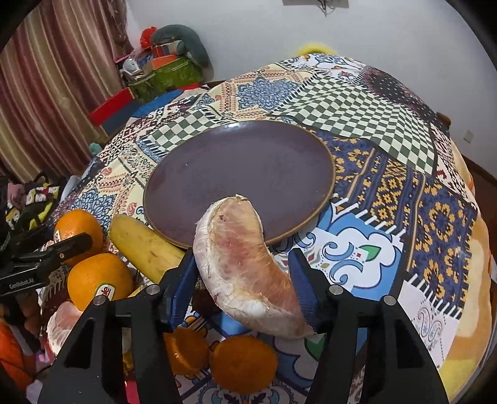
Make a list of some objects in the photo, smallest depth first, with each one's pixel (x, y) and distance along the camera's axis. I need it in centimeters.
- orange fruit: [188, 351], 8.1 cm
- orange fruit: [106, 274], 10.5 cm
- yellow banana: [151, 254], 12.3 cm
- dark purple plate: [286, 173], 18.0 cm
- red box: [125, 96], 81.3 cm

